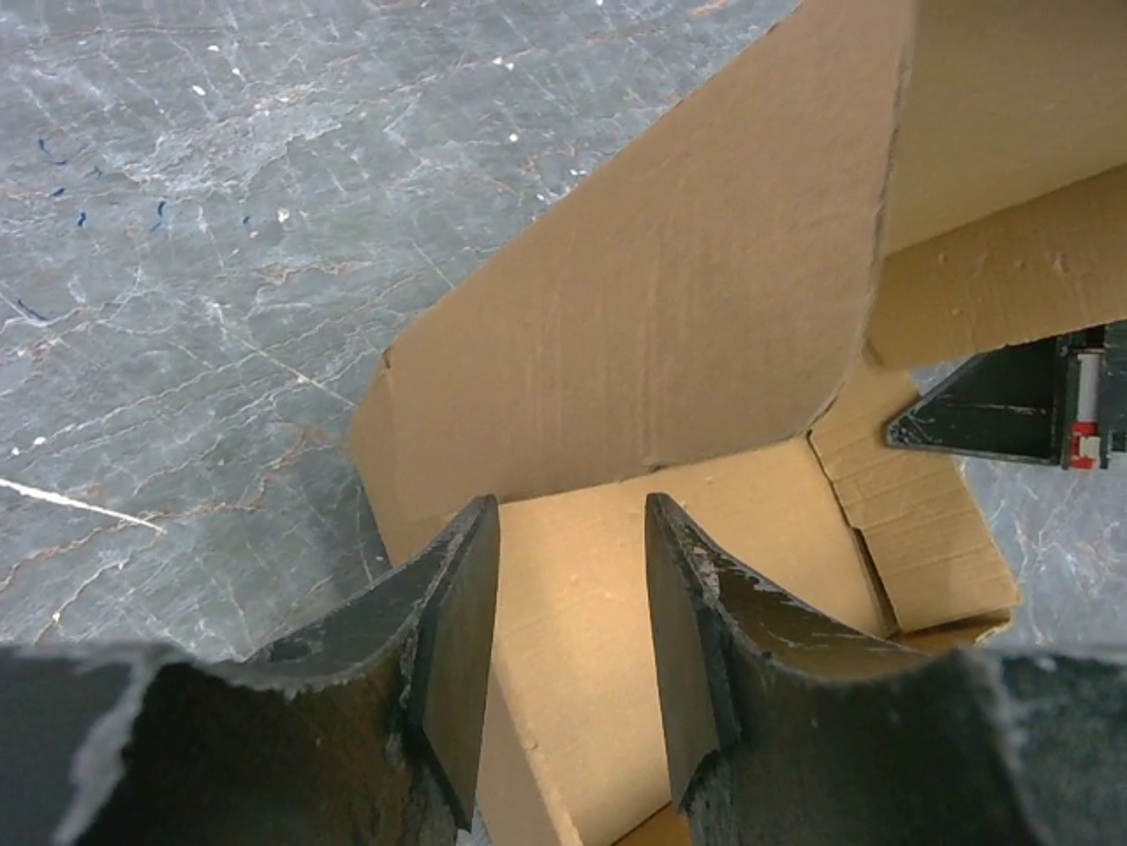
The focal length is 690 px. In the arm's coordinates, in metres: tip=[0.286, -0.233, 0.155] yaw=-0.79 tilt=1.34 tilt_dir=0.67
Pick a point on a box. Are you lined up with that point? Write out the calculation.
Box: at (553, 400)
Where the gripper would land, going straight down: (563, 510)
Error right in the image ≈ -0.009 m
Error up in the image ≈ 0.018 m
Image right, in the arm's axes = (cos(yaw), sin(yaw)) = (cos(-0.79), sin(-0.79)) = (0.704, -0.710)
Image up, in the arm's axes = (-sin(yaw), cos(yaw)) = (0.710, 0.704)
Move = error right × image right + error up × image up = -0.009 × (0.704, -0.710) + 0.018 × (0.710, 0.704) = (0.006, 0.019) m
Target = tip + move = (0.286, -0.233) + (0.006, 0.019) = (0.292, -0.214) m
Distance to move = √(0.006² + 0.019²) = 0.01992 m
Lined up (within 0.02 m)? 0.01992 < 0.02, so yes
